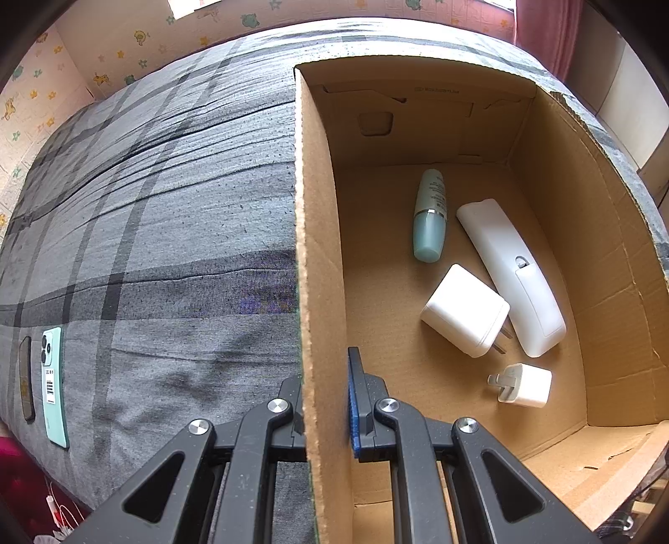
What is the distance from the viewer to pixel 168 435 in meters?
0.153

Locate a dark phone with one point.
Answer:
(25,378)

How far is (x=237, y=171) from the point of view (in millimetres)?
250

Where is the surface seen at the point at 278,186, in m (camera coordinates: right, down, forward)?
(-0.050, -0.099, 0.232)

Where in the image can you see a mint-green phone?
[53,385]

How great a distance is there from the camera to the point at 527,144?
6.70 inches

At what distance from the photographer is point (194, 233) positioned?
0.734ft

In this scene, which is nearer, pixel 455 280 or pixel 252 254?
pixel 455 280

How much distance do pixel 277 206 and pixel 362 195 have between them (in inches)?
3.02

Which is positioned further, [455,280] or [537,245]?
[537,245]

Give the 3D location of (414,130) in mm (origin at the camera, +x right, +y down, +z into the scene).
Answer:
(77, -143, 192)

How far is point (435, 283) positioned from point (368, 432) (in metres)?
0.135

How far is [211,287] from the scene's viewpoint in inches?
7.85

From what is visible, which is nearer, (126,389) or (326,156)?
(326,156)

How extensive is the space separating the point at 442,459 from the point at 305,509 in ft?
0.418

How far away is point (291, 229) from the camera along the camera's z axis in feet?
0.695

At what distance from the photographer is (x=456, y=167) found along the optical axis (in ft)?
0.717

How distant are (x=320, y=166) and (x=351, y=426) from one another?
0.369 feet

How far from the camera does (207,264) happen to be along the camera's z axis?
20.8 centimetres

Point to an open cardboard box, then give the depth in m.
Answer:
(322, 251), 0.090 m
